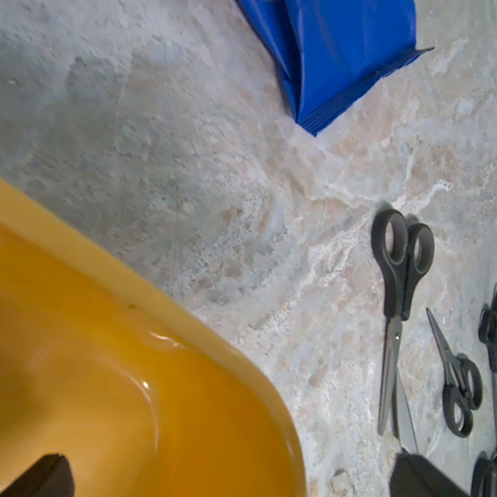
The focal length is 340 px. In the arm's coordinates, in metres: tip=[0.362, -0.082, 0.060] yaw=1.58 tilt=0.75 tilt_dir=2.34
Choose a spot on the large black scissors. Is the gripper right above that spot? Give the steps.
Large black scissors: pixel (494, 469)
Where the gripper would land: (172, 426)
Error right in the picture ≈ 0.341 m
Error up in the picture ≈ -0.117 m
Picture right, in the arm's axes = (cos(yaw), sin(yaw)) = (cos(1.58), sin(1.58)) = (-0.009, 1.000)
Picture up, in the arm's axes = (-sin(yaw), cos(yaw)) = (-1.000, -0.009)
Move = error right * picture right + error up * picture up = 0.341 * (-0.009, 1.000) + (-0.117) * (-1.000, -0.009) = (0.114, 0.342) m
Target = tip + move = (0.362, -0.082) + (0.114, 0.342) = (0.476, 0.260) m
Length of the move = sqrt(0.114^2 + 0.342^2) = 0.360 m
Lined up (within 0.02 m)? 0.360 >= 0.02, so no
